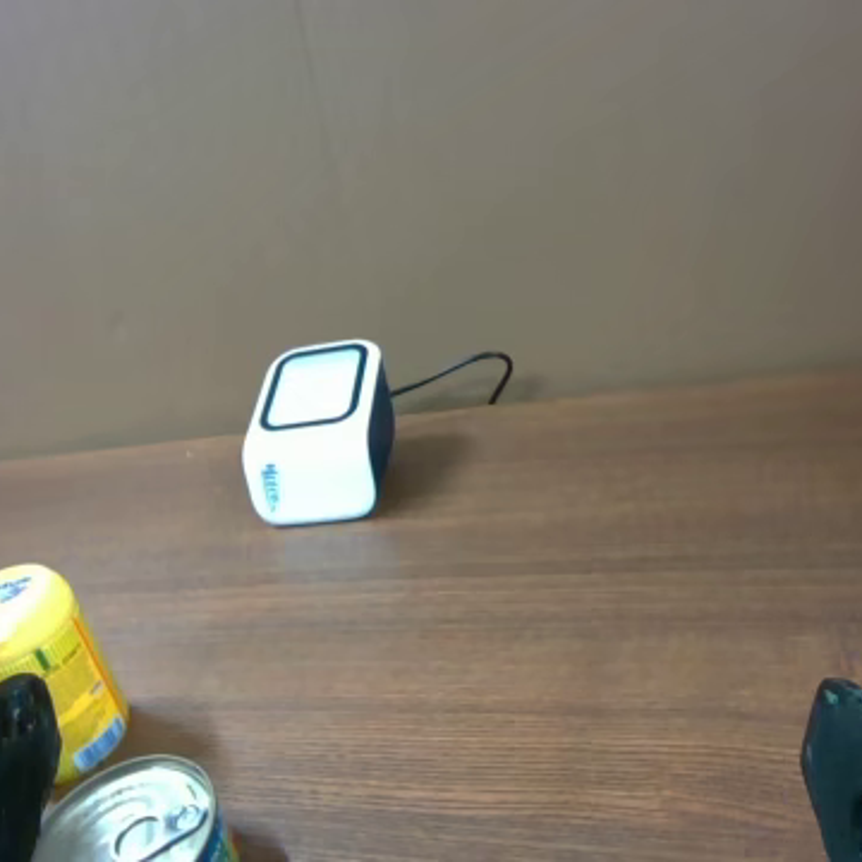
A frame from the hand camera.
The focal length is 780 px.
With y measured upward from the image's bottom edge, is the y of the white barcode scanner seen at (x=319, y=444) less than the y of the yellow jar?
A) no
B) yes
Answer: A
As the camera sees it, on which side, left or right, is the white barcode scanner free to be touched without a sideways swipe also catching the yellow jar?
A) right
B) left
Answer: A
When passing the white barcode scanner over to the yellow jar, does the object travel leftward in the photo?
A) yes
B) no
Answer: A
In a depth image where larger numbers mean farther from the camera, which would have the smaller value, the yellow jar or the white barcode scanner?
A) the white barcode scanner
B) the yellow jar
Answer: B
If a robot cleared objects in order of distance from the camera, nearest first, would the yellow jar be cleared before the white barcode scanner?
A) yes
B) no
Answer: A
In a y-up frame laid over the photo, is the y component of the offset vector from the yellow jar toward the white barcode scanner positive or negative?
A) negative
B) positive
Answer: B
